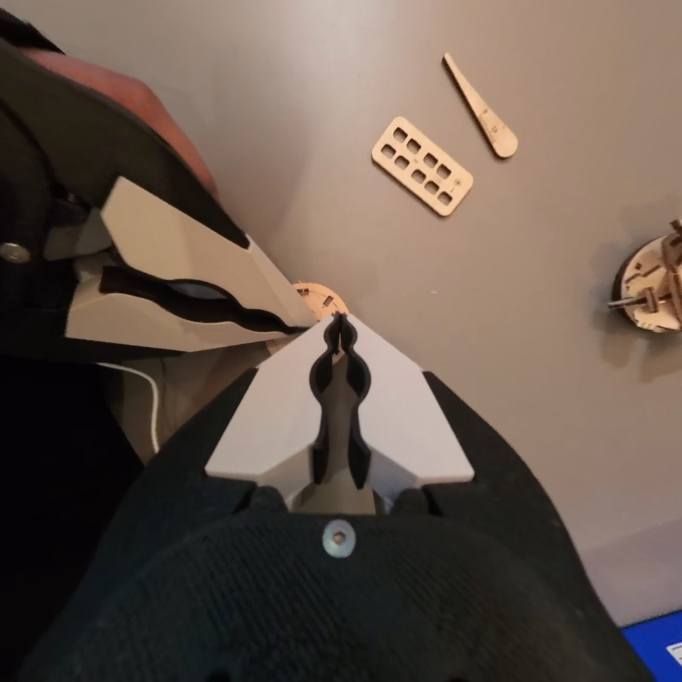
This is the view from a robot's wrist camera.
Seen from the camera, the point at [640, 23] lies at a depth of 142 millimeters.
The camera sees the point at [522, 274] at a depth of 163 millimeters.
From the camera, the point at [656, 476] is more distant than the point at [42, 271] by 87 millimeters.
